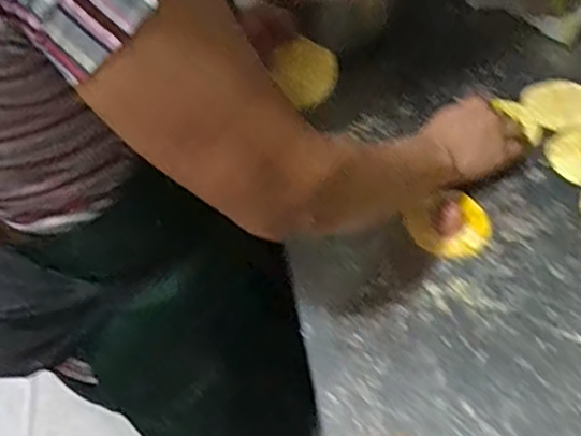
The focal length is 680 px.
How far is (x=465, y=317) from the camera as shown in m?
0.610

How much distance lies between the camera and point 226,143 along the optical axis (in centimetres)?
43.5

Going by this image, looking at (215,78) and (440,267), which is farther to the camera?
(440,267)

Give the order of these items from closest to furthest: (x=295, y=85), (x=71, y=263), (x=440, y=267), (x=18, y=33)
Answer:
(x=18, y=33)
(x=71, y=263)
(x=440, y=267)
(x=295, y=85)

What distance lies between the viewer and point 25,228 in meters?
0.530

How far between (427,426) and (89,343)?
30.4cm

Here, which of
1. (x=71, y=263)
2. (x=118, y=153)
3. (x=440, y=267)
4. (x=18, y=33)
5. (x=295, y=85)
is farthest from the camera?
(x=295, y=85)

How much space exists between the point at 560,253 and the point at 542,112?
0.648 ft

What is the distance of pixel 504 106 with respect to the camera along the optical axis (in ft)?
2.503

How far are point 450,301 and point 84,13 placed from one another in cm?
41.3

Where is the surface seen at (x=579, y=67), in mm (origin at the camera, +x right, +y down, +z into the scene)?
(351, -184, 814)

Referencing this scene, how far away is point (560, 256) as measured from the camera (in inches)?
25.48

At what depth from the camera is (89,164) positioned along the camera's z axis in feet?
1.614

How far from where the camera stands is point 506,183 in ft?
2.342

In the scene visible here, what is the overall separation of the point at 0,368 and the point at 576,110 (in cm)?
65.7

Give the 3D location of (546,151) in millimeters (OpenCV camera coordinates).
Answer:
(278, -72, 730)

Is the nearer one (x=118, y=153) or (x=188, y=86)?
(x=188, y=86)

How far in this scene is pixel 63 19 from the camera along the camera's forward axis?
34.8cm

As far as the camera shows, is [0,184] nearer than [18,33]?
No

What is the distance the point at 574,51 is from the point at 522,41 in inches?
2.77

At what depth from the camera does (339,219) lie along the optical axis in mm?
533

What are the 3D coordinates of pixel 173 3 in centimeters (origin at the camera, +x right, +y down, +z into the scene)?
(-6.0, -11.0, 35.4)

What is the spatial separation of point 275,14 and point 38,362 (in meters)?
0.434
